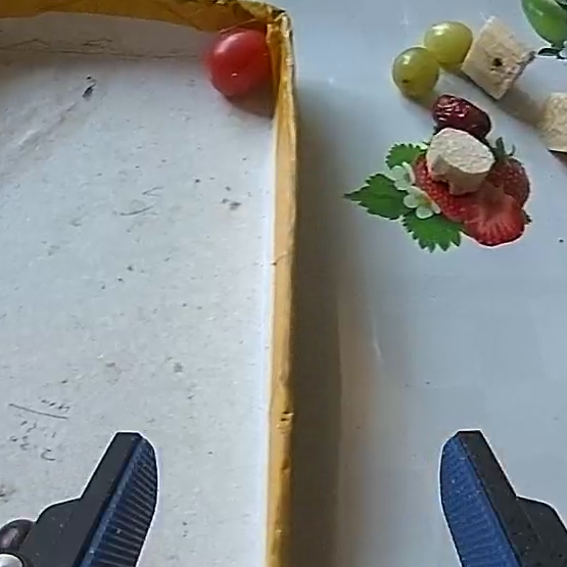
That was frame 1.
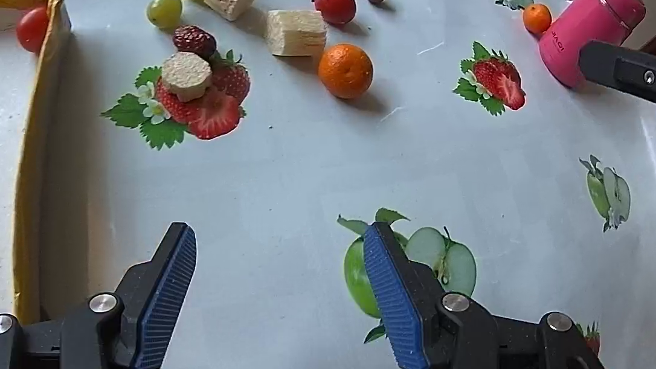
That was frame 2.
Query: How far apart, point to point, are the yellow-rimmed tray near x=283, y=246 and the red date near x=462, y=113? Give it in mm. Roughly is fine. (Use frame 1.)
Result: 131 mm
